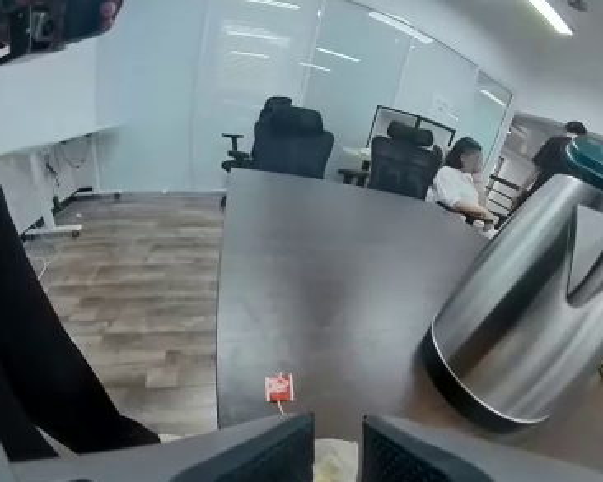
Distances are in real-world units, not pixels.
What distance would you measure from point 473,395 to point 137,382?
1.175 meters

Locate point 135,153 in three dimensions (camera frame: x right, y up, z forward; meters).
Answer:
(-1.844, 1.029, 2.626)

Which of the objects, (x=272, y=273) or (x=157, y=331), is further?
(x=157, y=331)

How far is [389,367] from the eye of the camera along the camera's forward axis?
0.199 metres

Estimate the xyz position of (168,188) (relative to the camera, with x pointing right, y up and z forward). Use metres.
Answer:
(-1.546, 0.652, 2.874)

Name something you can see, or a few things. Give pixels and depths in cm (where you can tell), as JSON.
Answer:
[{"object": "pale tea bag", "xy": [330, 479]}, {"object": "steel kettle", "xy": [541, 311], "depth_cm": 11.8}]

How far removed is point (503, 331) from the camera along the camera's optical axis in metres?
0.136

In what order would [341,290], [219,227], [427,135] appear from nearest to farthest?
1. [341,290]
2. [427,135]
3. [219,227]

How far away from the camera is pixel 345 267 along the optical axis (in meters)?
0.351

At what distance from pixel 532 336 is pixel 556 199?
9.9cm

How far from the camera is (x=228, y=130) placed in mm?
2752

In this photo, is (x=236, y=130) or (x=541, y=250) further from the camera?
(x=236, y=130)

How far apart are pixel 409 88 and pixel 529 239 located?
3539 millimetres

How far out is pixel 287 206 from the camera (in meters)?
0.536

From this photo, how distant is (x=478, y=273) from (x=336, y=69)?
316.8 centimetres

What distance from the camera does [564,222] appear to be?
0.113m

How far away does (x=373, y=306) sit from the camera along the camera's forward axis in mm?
279

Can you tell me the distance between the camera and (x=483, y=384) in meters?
0.138
